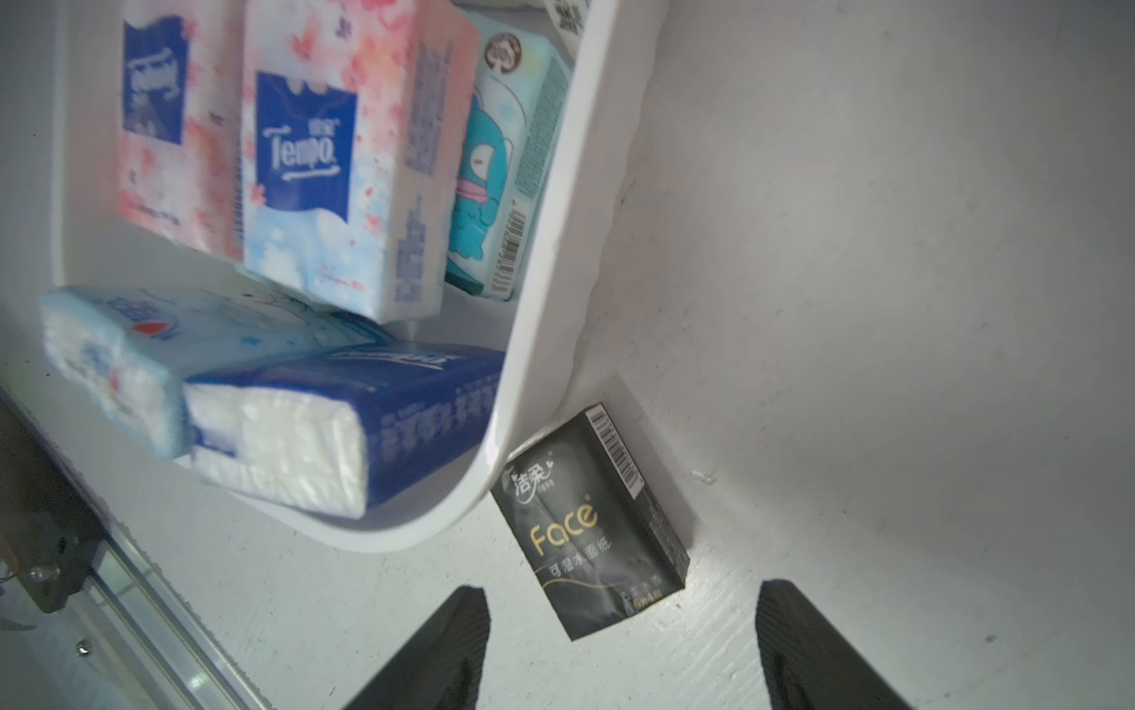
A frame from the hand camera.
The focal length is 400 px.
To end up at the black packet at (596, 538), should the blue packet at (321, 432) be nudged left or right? right
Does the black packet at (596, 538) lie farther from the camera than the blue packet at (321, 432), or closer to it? farther
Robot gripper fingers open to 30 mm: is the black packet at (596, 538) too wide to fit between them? yep
